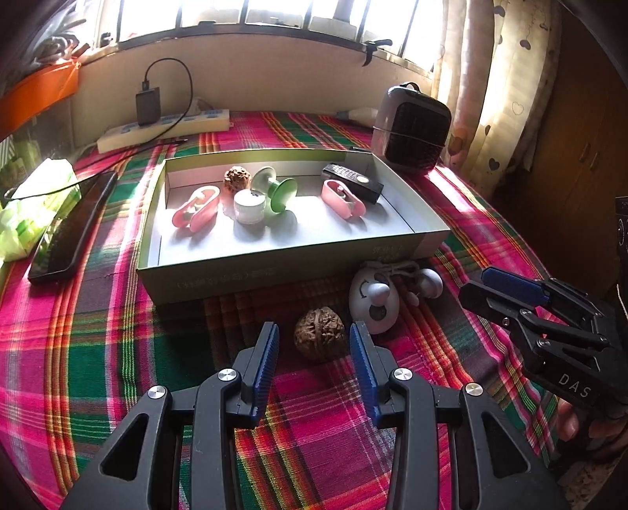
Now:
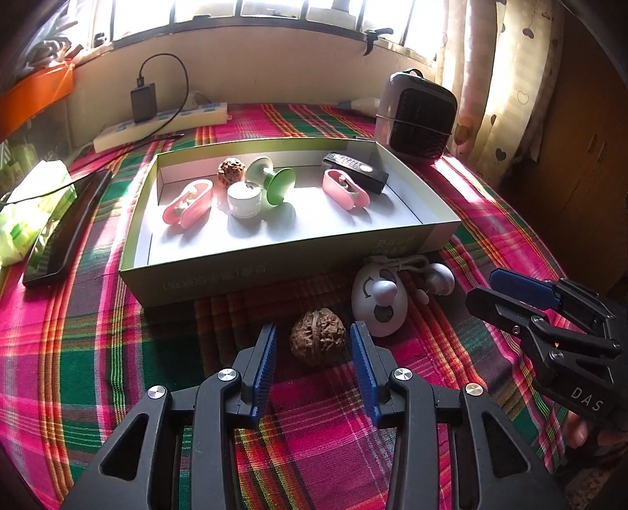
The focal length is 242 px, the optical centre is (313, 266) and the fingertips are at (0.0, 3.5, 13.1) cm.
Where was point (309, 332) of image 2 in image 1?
[312, 328]
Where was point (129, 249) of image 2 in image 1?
[143, 250]
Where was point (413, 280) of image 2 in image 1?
[405, 284]
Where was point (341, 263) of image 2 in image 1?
[339, 267]
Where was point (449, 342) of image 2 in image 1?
[438, 340]
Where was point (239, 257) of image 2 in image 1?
[245, 260]
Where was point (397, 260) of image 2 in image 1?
[390, 265]
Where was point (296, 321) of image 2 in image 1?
[299, 318]
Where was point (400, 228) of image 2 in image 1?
[393, 236]
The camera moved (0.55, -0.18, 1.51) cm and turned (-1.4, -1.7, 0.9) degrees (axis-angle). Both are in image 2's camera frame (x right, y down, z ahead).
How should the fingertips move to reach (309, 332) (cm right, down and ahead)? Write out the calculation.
Same point in image 1: (312, 328)
Lens distortion: small
With the camera's turn undone = (312, 328) rotated by (1.4, 1.7, -0.9) degrees = (320, 322)
Shift in x = 320 − 309 = 11 px
Pixels from centre = 320 − 313 = 7 px
Depth = (focal length × move right − pixels from centre × move ahead) / shift = (242 × 0.55 − 7 × 1.51) / 11 = (133.1 − 10.57) / 11 = 122.53 / 11 = 11.1 cm
Right of the camera = (x − centre x) × depth / focal length = (309 − 313) × 11.1 / 242 = -0.2 cm
Down from the camera = (y − centre y) × depth / focal length = (332 − 266) × 11.1 / 242 = 3.0 cm
Offset = (right, down, depth) − fingertips = (-0.2, 3.0, 11.1) − (0.0, 3.5, 13.1) = (-0.2, -0.5, -2.0) cm
Between the fingers? yes
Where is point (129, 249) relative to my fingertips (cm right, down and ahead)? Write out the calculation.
Same point in image 1: (143, 250)
Lens distortion: too large to triangulate
Estimated depth ≈ 11.2 cm
Right of the camera ≈ -10.8 cm
Down from the camera ≈ -1.0 cm
Offset = (right, down, depth) − fingertips = (-10.8, -1.0, 11.2) − (0.0, 3.5, 13.1) = (-10.8, -4.5, -1.9) cm
Between the fingers? no
